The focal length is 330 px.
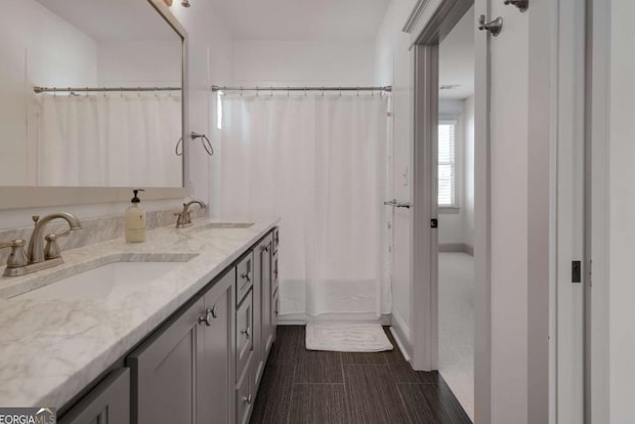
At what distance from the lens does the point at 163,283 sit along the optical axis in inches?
29.2

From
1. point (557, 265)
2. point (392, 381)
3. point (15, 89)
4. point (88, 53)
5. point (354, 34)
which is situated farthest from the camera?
point (354, 34)

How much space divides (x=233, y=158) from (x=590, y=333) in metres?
2.40

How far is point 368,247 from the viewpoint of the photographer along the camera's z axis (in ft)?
8.78

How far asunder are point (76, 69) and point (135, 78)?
0.38 meters

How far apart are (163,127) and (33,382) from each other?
1.66 m

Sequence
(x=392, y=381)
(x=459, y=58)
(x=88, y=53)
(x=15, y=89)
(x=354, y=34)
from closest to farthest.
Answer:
(x=15, y=89) → (x=88, y=53) → (x=392, y=381) → (x=354, y=34) → (x=459, y=58)

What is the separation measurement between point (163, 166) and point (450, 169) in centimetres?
505

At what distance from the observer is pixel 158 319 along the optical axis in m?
0.59

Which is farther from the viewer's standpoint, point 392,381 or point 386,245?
point 386,245

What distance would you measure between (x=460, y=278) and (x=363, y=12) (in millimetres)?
3195

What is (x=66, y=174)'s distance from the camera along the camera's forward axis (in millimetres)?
1135

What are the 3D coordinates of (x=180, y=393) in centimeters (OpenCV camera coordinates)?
(-30, 40, 73)

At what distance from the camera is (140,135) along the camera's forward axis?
161 cm

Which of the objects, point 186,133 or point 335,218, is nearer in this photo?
point 186,133

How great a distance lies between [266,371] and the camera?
201cm

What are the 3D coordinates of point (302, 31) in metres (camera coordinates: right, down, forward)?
(-0.14, -1.66, 3.02)

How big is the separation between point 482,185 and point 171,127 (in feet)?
5.40

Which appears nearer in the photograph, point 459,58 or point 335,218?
point 335,218

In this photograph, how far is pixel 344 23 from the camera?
2.85 meters

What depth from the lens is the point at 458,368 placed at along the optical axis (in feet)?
6.62

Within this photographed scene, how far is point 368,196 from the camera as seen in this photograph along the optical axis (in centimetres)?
266

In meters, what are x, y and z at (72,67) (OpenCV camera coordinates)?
(-0.86, -0.51, 1.15)
